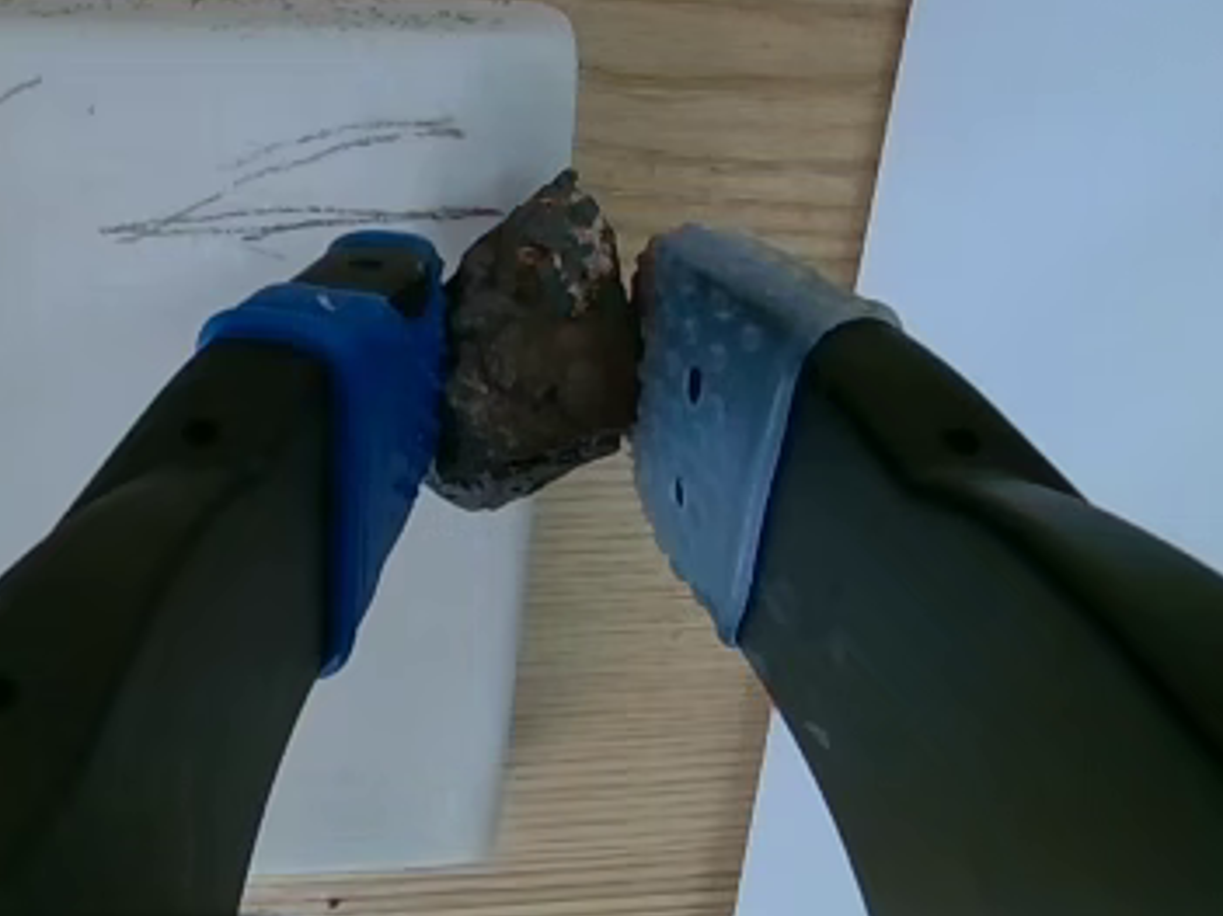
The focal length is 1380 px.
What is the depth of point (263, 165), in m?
0.117
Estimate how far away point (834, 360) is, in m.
0.110
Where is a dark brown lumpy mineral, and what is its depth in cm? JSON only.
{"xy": [534, 339], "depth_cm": 13.4}
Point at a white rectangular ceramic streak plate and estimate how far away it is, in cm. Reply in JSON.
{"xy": [71, 370], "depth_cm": 12.2}
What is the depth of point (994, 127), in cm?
13.6
